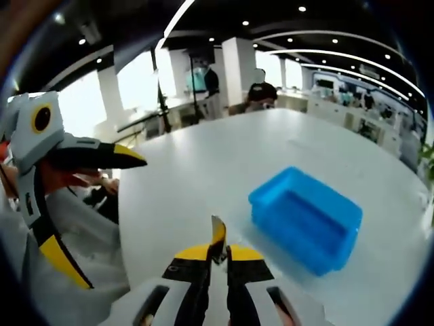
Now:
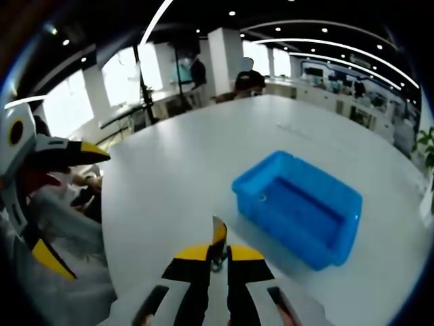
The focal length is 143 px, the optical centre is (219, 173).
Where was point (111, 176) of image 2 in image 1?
[128, 179]
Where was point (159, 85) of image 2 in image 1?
[172, 92]
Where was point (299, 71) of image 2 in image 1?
[310, 83]
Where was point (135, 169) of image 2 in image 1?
[153, 175]
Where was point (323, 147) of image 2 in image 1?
[331, 163]
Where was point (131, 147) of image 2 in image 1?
[147, 153]
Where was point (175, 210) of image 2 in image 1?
[193, 217]
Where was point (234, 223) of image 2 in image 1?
[247, 232]
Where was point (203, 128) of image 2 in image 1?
[218, 140]
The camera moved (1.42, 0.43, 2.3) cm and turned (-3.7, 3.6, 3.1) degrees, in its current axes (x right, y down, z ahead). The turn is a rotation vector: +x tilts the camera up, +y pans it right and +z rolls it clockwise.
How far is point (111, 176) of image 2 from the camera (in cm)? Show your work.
Match in image 1: (128, 179)
Lens distortion: too large to triangulate
Estimated depth ≈ 32.3 cm
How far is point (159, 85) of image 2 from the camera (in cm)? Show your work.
Match in image 1: (172, 92)
Lens distortion: too large to triangulate
Estimated depth ≈ 326.9 cm
